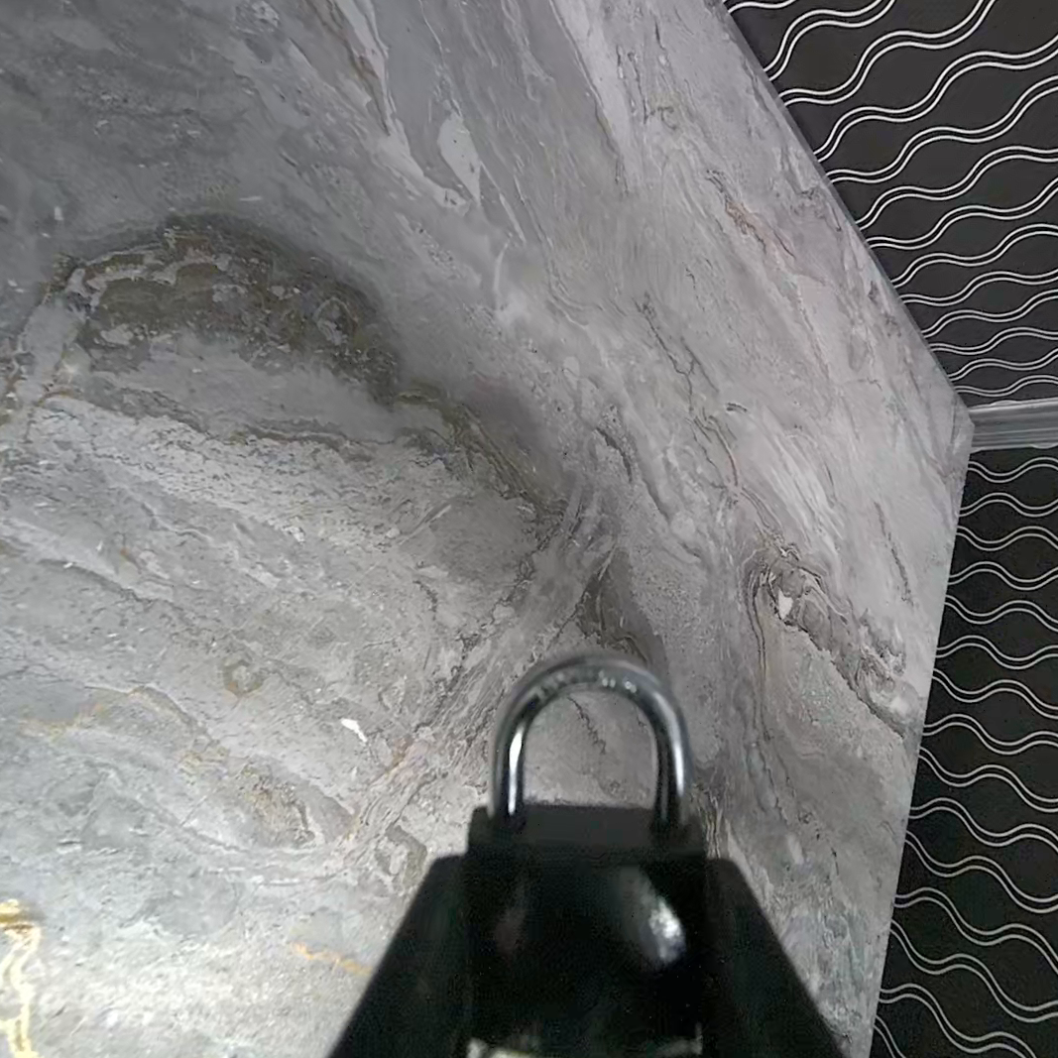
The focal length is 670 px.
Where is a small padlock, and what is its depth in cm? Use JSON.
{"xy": [583, 883], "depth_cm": 8.4}
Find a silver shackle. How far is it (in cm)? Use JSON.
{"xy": [597, 672], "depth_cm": 8.8}
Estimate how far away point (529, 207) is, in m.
0.339
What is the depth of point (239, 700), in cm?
25.1
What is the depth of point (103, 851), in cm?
22.3
